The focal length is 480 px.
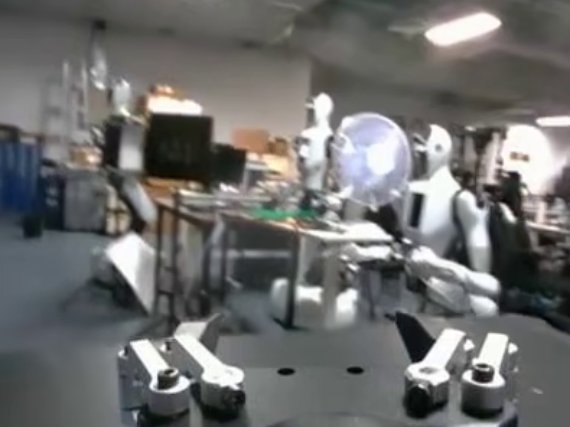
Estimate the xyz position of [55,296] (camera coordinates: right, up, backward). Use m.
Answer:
(-1.625, -0.587, -3.376)

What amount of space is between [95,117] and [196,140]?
551.7cm

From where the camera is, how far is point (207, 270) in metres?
2.308

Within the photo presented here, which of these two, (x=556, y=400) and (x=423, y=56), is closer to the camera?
(x=556, y=400)

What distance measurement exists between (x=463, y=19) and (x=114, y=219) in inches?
182.56

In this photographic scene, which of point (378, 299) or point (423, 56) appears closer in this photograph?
point (378, 299)

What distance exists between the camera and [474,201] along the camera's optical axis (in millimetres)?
1921

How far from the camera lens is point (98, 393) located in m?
0.474

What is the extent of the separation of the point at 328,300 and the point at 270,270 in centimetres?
236.2

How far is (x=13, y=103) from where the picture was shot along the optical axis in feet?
22.438

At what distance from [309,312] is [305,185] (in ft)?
2.618

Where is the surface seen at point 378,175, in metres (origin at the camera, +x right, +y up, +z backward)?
(0.348, 0.141, -1.754)

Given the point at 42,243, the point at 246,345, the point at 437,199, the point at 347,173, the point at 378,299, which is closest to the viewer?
the point at 246,345

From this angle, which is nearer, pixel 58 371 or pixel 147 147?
pixel 58 371

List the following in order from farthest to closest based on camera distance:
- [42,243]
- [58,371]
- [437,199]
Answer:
[42,243], [437,199], [58,371]

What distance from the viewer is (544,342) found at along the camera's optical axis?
0.718 meters

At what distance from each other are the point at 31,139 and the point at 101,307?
15.774 ft

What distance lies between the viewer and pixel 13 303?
3168mm

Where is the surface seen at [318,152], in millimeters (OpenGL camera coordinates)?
(207, 379, -2941)

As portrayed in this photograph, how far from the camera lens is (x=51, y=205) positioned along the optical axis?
6.438 meters

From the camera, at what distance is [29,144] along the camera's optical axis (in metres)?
6.956

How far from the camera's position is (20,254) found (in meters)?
4.505

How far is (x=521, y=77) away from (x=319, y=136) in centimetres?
454.9
